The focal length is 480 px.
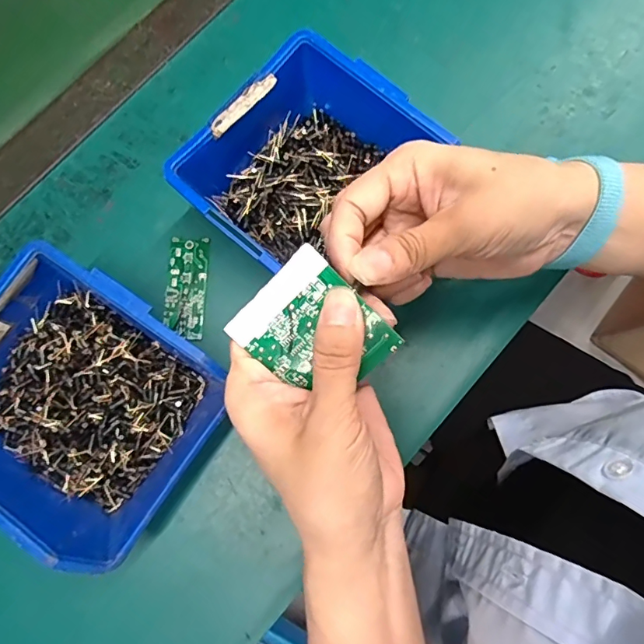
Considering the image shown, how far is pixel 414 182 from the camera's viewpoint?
0.688 feet

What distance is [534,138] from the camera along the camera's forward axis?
1.092 ft

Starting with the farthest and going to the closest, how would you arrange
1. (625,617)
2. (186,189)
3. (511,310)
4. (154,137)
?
(154,137) > (511,310) > (186,189) > (625,617)

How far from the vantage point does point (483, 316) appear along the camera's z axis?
0.999 ft

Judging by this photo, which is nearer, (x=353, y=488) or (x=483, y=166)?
(x=353, y=488)

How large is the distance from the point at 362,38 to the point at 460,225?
22.6 cm

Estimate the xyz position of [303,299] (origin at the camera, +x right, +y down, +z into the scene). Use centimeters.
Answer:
(-0.8, -0.9, 19.8)

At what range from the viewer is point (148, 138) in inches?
13.05

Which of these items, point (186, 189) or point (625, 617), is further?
point (186, 189)

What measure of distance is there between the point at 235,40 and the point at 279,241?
16.5 cm

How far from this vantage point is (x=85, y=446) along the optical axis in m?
0.258

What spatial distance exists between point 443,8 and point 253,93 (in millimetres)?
183

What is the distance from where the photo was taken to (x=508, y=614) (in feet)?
0.651

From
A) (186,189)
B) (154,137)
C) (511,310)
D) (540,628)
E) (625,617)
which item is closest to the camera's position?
(625,617)

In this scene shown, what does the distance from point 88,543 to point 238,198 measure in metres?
0.206

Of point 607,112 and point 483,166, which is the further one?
point 607,112

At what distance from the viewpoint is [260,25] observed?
0.344 metres

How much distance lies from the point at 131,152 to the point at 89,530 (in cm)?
23.8

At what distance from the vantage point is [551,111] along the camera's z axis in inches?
12.97

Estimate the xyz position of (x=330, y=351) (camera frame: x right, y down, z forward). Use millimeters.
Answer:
(3, 11, 184)

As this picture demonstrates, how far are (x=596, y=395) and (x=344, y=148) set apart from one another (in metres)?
0.322

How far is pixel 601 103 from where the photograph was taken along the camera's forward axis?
12.90 inches

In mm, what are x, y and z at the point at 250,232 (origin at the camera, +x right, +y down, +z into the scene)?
(-43, -54, 289)
